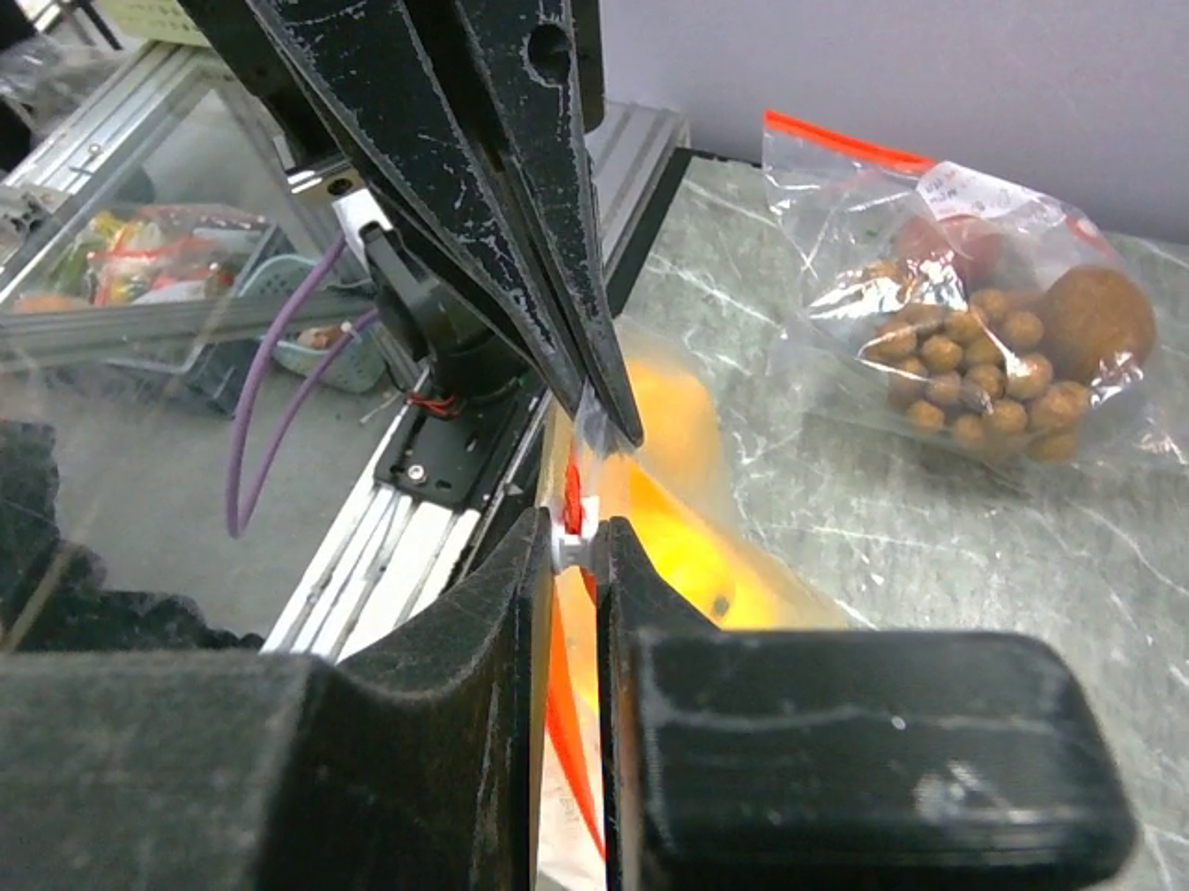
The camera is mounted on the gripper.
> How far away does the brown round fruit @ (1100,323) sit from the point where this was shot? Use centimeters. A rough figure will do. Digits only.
39
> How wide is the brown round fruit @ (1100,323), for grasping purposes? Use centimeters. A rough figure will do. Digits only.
6
